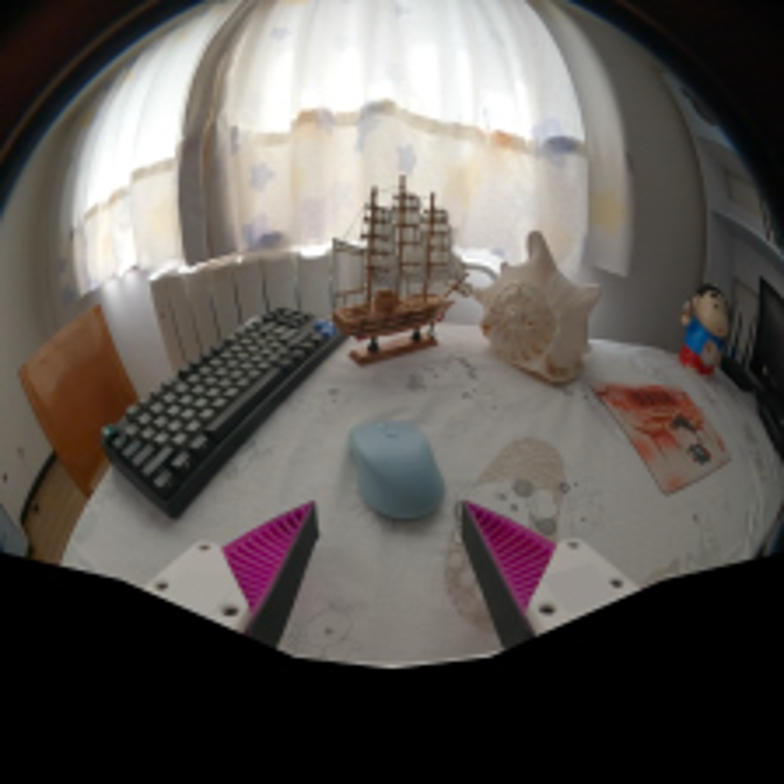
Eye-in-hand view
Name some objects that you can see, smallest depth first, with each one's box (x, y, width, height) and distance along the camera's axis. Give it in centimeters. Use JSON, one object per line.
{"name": "black keyboard", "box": [102, 308, 241, 210], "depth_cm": 20.6}
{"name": "blue computer mouse", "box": [350, 420, 94, 98], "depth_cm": 20.6}
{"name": "wooden model ship", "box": [332, 175, 134, 189], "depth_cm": 36.1}
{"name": "white conch shell", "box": [472, 231, 130, 151], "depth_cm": 36.4}
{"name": "white radiator", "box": [150, 248, 347, 123], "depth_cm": 68.3}

